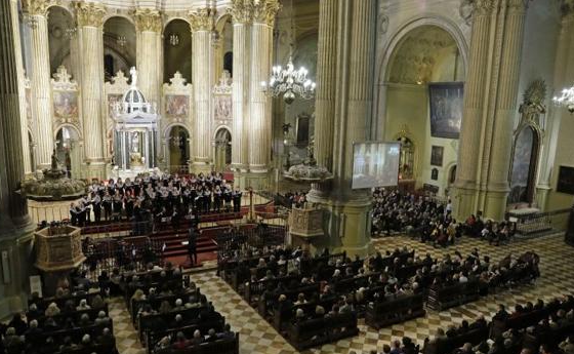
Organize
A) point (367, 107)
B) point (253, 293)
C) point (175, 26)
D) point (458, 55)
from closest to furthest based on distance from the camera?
point (253, 293)
point (367, 107)
point (458, 55)
point (175, 26)

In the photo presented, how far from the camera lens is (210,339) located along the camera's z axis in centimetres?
894

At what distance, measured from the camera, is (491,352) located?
27.5 feet

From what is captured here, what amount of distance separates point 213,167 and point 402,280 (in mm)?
17325

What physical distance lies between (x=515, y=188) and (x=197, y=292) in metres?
17.3

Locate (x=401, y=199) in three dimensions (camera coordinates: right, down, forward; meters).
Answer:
(6.07, 1.20, 23.64)

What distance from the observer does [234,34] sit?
25.6 metres

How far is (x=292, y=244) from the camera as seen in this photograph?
15.7 meters

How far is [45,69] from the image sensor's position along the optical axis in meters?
23.2

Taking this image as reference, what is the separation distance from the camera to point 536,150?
71.0ft

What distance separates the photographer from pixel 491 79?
64.0 ft

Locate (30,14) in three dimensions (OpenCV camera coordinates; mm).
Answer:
(-13111, -8266, 22196)

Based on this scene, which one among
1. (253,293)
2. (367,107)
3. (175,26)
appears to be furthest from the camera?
(175,26)

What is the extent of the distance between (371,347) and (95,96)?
71.5 ft

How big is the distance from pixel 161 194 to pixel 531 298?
1402 centimetres

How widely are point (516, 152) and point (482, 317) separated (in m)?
13.5

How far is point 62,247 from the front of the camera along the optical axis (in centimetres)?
1144

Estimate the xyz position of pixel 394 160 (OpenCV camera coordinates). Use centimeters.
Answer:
(362, -56, 1506)

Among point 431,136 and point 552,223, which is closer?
point 552,223

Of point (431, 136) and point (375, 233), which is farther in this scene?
point (431, 136)

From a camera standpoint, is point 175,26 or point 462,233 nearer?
point 462,233

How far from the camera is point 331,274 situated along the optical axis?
13.3 m

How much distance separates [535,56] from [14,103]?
2088 centimetres
